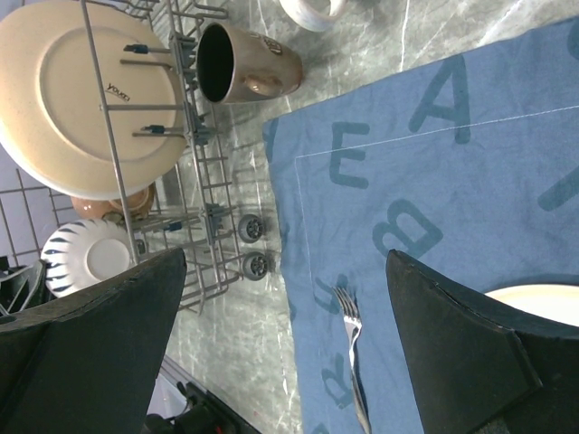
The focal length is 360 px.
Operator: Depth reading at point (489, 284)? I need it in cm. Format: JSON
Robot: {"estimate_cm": 24.3}
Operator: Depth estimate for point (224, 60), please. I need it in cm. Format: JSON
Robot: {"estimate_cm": 33.4}
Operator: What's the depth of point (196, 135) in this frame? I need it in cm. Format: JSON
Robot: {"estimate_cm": 38.7}
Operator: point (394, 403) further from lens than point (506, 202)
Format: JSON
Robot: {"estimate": true}
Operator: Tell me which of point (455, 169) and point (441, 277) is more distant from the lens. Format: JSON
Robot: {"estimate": "point (455, 169)"}
